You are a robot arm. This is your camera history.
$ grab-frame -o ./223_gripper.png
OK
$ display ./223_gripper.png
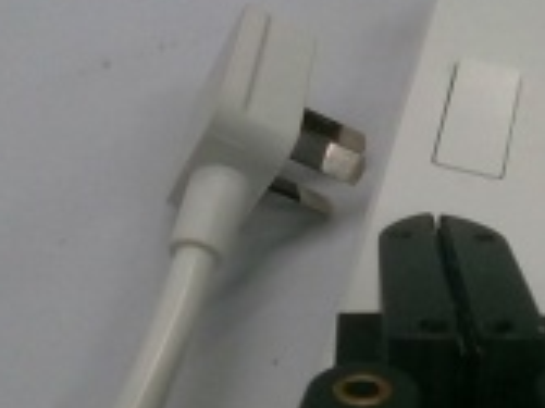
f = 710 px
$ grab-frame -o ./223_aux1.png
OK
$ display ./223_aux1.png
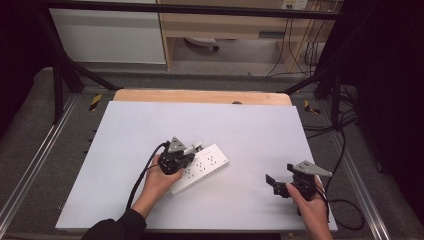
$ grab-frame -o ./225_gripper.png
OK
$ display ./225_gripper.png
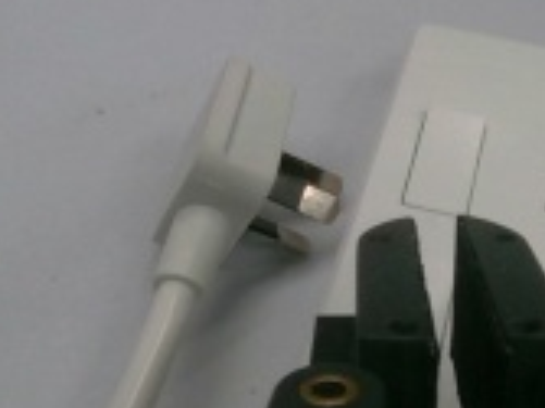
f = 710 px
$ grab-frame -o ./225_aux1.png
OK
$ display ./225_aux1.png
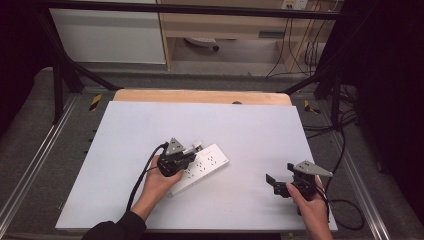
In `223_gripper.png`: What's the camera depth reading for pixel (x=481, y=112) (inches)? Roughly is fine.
6 inches

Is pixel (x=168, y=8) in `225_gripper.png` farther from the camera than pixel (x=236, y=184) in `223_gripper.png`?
yep

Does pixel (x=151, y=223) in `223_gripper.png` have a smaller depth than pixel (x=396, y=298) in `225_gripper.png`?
nope

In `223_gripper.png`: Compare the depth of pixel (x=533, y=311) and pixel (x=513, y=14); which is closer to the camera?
pixel (x=533, y=311)

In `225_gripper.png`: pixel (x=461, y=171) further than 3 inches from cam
yep

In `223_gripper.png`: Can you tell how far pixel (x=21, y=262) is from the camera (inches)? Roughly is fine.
6 inches

